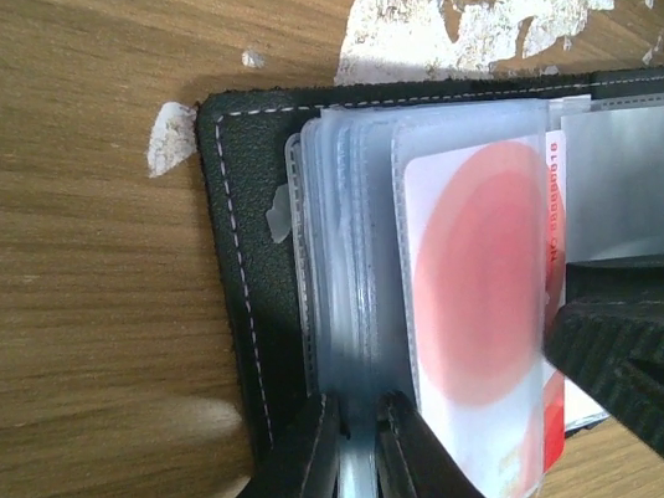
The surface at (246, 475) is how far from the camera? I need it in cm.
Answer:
Its depth is about 9.4cm.
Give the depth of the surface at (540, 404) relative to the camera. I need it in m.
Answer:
The surface at (540, 404) sits about 0.115m away.
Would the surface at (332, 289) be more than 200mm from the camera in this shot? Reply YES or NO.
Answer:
NO.
